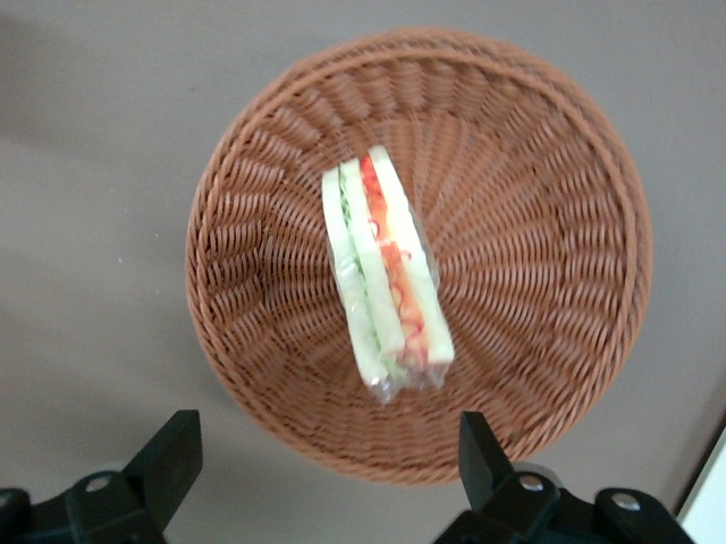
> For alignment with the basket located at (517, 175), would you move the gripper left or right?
right
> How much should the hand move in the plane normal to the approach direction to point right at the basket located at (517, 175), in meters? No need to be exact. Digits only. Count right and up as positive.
0.12, 0.10
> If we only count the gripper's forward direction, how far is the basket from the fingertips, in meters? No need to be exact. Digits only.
0.15
